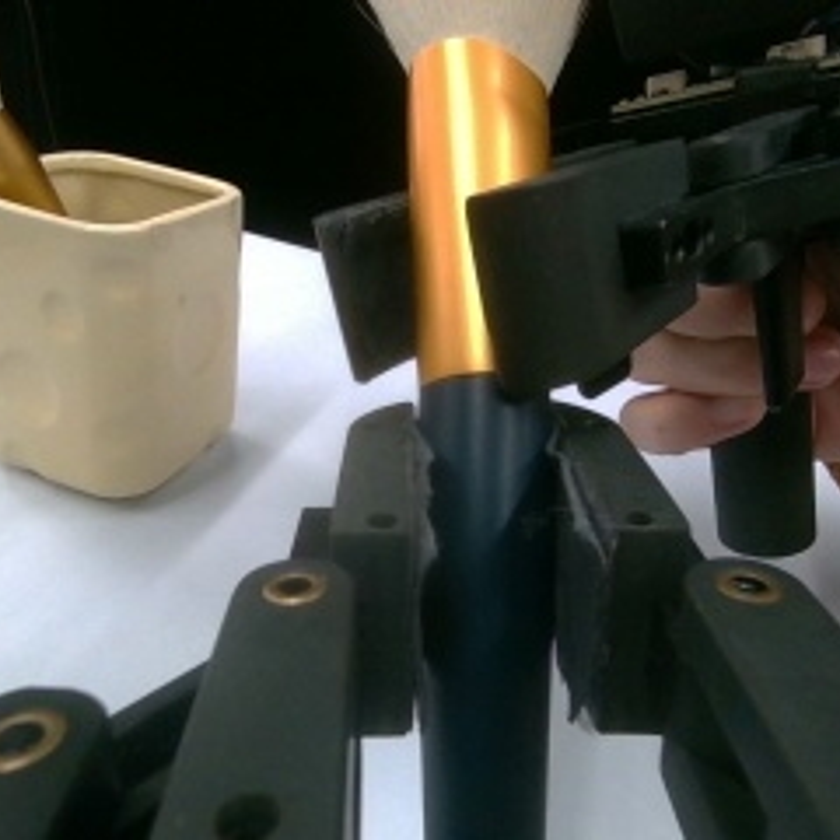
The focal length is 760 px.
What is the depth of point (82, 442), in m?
0.269
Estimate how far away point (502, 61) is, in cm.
9.4
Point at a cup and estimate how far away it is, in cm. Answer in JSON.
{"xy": [99, 288], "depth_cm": 24.0}
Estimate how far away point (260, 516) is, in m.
0.295
